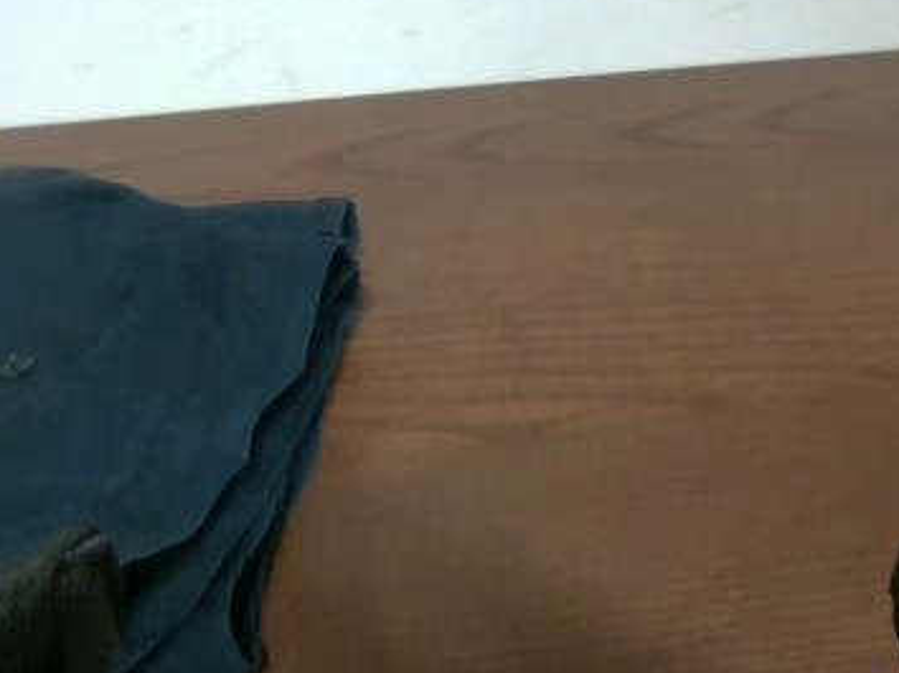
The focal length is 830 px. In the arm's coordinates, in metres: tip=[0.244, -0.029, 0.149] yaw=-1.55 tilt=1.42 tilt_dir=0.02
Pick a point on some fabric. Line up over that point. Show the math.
Fabric: at (44, 366)
Going straight down, the gripper lands: below the picture
Error right in the picture ≈ -0.185 m
Error up in the picture ≈ 0.186 m
Picture right, in the arm's axes = (cos(yaw), sin(yaw)) = (cos(-1.55), sin(-1.55)) = (0.021, -1.000)
Picture up, in the arm's axes = (-sin(yaw), cos(yaw)) = (1.000, 0.021)
Move = error right × picture right + error up × picture up = -0.185 × (0.021, -1.000) + 0.186 × (1.000, 0.021) = (0.182, 0.189) m
New position = tip + move = (0.244, -0.029) + (0.182, 0.189) = (0.426, 0.160) m
Length of the move = √(0.182² + 0.189²) = 0.262 m
Lined up already (within 0.02 m)? 0.262 ≥ 0.02, so no
